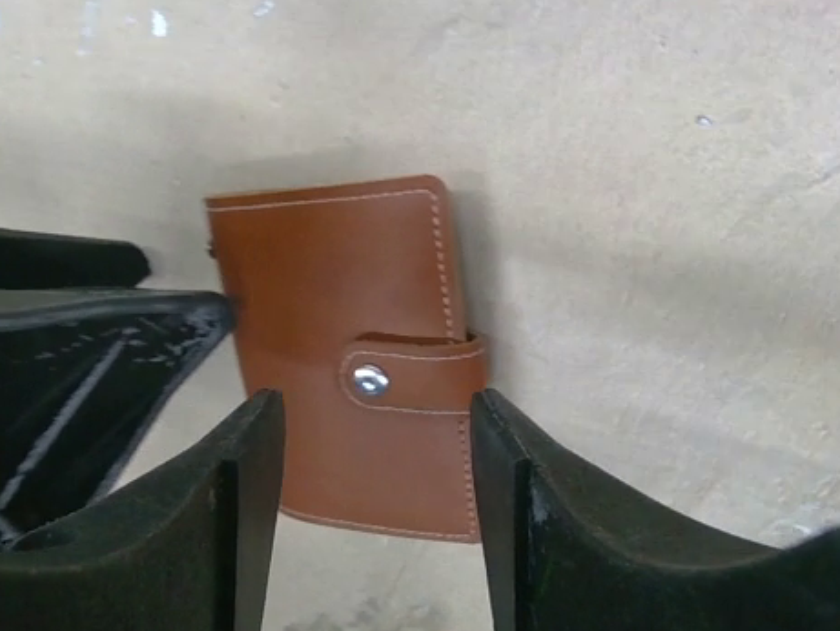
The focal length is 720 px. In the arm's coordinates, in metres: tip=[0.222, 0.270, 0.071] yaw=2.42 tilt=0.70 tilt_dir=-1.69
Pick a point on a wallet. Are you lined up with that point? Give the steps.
Wallet: at (339, 274)
Where the gripper would land if lowered straight down: (448, 342)
Error right in the image ≈ -0.032 m
Error up in the image ≈ 0.015 m
Image right, in the arm's axes = (cos(yaw), sin(yaw)) = (cos(2.42), sin(2.42)) = (-0.751, 0.661)
Image up, in the arm's axes = (-sin(yaw), cos(yaw)) = (-0.661, -0.751)
Move = error right * image right + error up * image up = -0.032 * (-0.751, 0.661) + 0.015 * (-0.661, -0.751) = (0.014, -0.032) m
Target = tip + move = (0.222, 0.270) + (0.014, -0.032) = (0.236, 0.238) m
Length of the move = sqrt(0.014^2 + (-0.032)^2) = 0.035 m
Lined up (within 0.02 m)? 0.035 >= 0.02, so no
